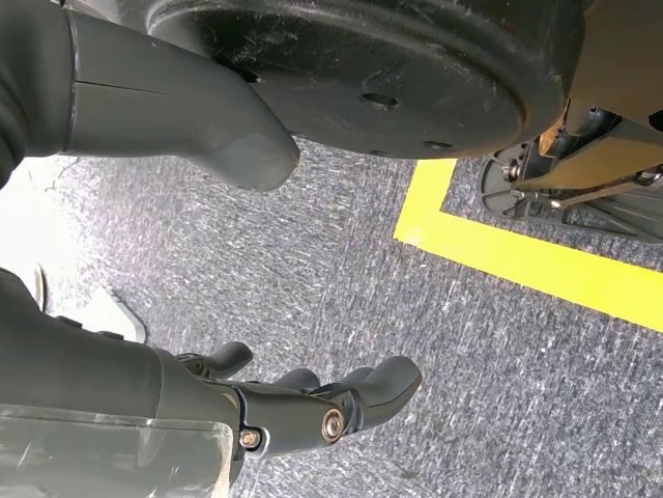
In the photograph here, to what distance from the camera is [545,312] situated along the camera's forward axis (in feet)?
1.847

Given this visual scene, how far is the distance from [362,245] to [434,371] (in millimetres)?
226

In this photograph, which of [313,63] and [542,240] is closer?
[313,63]

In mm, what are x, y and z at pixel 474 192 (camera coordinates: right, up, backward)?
(197, 78, -634)

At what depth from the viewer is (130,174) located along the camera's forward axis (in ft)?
4.064

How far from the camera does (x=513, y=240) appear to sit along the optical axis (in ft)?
1.956

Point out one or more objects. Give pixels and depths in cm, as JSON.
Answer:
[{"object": "carpeted floor", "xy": [532, 414], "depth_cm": 55.7}]

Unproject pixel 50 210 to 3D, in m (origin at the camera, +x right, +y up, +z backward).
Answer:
(-1.054, 0.146, -1.594)

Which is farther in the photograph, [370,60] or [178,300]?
[178,300]

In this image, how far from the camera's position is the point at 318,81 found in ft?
0.331

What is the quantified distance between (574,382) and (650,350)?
0.274 ft

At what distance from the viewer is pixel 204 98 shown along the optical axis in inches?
3.53

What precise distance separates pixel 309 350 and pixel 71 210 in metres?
1.140

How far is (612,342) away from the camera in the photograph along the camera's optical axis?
0.519 m

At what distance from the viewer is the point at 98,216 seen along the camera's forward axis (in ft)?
4.389

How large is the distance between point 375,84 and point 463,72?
18 millimetres

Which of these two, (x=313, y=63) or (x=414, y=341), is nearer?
(x=313, y=63)

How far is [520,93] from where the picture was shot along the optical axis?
0.324 feet
